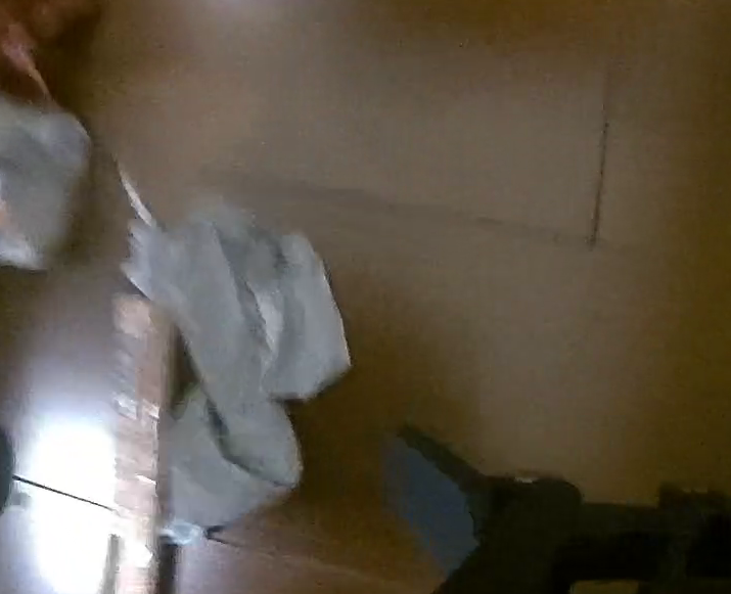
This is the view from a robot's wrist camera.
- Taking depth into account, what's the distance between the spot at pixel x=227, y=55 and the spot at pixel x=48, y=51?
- approximately 91 millimeters
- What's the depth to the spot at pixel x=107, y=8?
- approximately 343 millimeters
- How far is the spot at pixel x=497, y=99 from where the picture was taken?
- approximately 334 millimeters
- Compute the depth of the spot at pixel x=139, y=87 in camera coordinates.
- approximately 336 millimeters
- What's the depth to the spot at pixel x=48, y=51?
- approximately 337 millimeters
